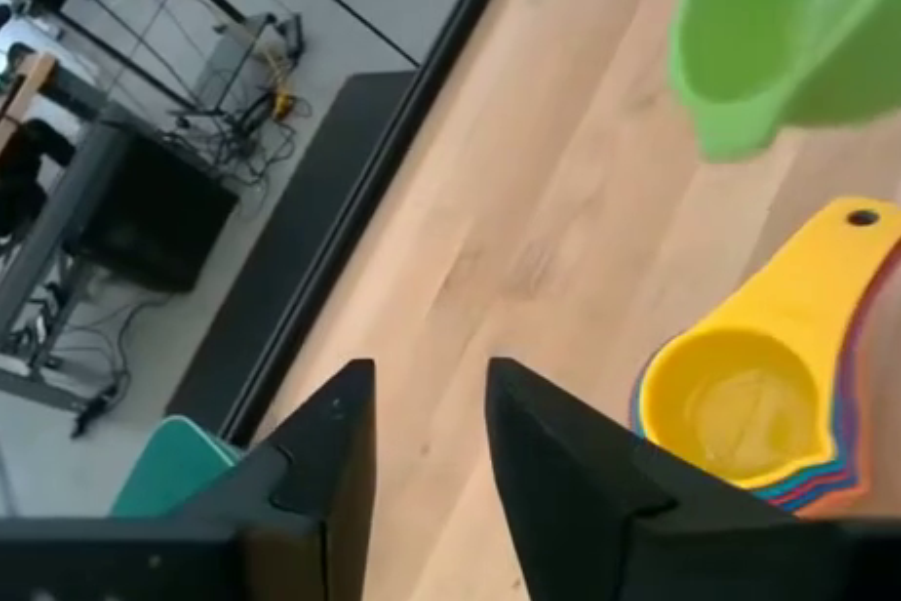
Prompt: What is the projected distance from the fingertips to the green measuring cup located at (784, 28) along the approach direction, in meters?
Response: About 0.043m, forward only.

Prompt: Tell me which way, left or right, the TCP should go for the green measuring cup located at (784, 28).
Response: For the green measuring cup located at (784, 28), it's right.

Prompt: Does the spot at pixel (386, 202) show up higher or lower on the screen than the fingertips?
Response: The spot at pixel (386, 202) is higher in the image.

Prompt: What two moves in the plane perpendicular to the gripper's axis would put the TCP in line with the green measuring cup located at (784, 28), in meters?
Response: The in-plane displacement from the gripper axis to the green measuring cup located at (784, 28) amounts to 0.075m right and 0.062m up.

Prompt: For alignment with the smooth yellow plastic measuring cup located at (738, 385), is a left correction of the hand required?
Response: Nope.

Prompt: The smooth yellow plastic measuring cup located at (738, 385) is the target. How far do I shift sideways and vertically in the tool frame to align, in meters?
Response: To line the gripper up with the smooth yellow plastic measuring cup located at (738, 385) in its own frame, it should move 0.142m right and 0.072m down.

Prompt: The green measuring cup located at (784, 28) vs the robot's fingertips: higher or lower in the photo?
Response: The green measuring cup located at (784, 28) is higher in the photo.

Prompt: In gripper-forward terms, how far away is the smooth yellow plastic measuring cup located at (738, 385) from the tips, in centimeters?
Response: 13.5cm or so.

